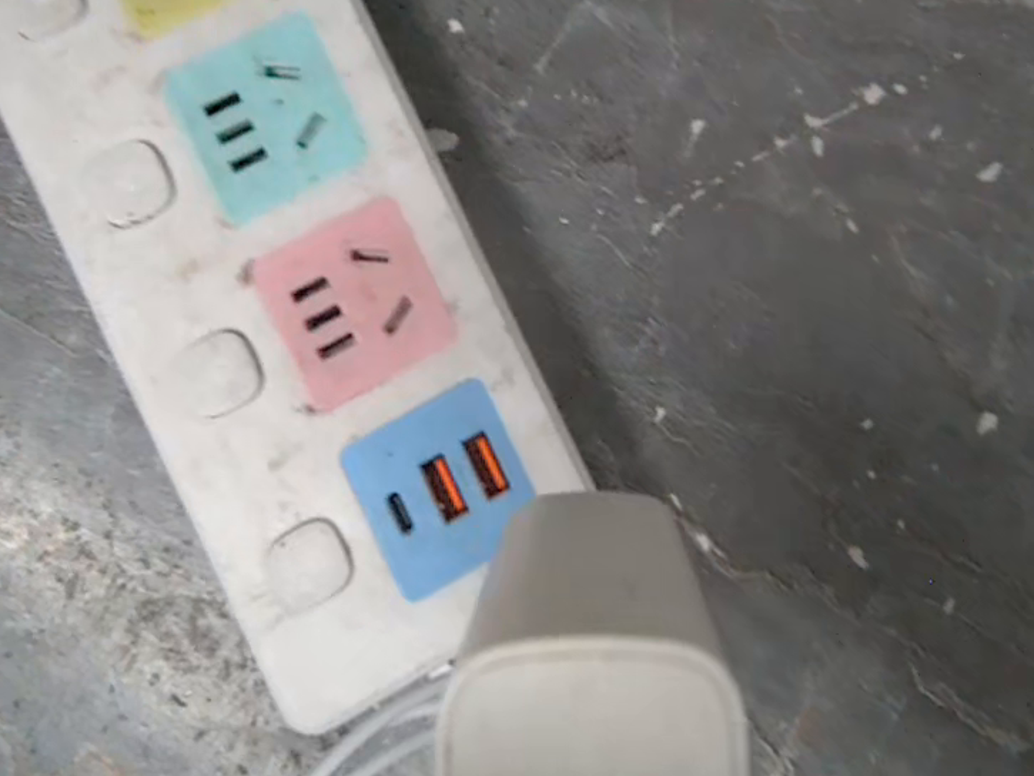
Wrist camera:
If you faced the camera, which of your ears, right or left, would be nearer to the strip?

right

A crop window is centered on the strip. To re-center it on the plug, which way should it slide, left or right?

right

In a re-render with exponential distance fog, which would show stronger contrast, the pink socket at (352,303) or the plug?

the plug

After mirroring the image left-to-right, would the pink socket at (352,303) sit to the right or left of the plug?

right

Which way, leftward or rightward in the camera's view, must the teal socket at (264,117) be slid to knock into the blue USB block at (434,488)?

rightward

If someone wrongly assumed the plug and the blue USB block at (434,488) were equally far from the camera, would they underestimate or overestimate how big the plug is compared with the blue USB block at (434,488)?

overestimate

